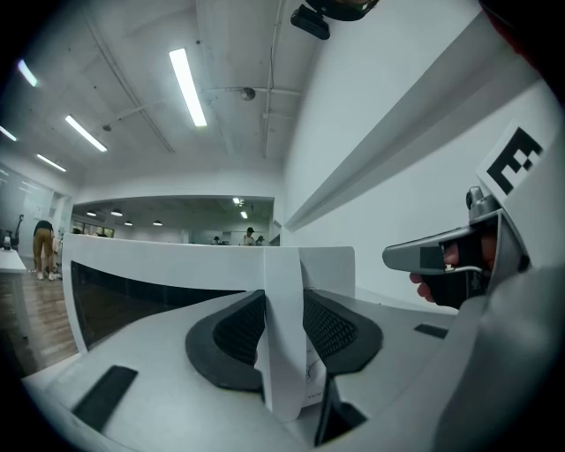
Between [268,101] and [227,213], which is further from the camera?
[227,213]

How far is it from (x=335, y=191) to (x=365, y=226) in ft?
1.48

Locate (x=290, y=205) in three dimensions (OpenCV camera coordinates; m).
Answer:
(0.095, -0.315, 2.089)

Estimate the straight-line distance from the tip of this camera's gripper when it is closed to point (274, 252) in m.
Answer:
0.04

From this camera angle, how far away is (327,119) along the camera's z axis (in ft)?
2.69

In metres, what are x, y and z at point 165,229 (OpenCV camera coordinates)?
(-4.390, 0.147, 4.001)

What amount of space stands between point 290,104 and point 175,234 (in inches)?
203.79

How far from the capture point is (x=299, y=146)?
155.0cm

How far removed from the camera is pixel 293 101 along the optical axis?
1527 mm

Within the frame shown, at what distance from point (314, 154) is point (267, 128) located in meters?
1.51

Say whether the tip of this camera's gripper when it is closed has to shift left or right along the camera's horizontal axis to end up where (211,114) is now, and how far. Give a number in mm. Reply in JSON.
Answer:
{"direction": "left", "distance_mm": 1276}

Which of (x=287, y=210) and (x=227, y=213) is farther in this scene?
(x=227, y=213)

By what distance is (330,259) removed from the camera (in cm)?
14.8

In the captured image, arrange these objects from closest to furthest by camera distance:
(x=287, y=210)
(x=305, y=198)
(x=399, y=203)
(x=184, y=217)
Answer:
1. (x=399, y=203)
2. (x=305, y=198)
3. (x=287, y=210)
4. (x=184, y=217)

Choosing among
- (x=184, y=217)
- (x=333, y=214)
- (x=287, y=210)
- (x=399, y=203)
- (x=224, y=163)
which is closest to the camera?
(x=399, y=203)

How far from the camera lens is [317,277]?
0.468ft

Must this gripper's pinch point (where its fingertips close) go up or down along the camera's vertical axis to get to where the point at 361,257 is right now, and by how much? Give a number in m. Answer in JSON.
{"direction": "down", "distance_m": 0.145}

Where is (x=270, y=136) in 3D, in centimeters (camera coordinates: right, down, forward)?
(-25.4, -168.8, 225.7)

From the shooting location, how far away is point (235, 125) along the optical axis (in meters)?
2.07

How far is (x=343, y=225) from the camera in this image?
0.95 metres

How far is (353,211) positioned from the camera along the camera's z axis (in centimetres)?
83.2

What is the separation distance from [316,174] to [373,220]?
605 millimetres

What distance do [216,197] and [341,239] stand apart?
103.22 inches

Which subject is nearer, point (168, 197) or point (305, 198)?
point (305, 198)

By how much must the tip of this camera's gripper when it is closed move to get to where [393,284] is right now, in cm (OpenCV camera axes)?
(50.4, 22.6, 38.2)

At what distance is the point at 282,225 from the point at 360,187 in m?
1.96

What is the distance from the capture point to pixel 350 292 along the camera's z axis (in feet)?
0.48
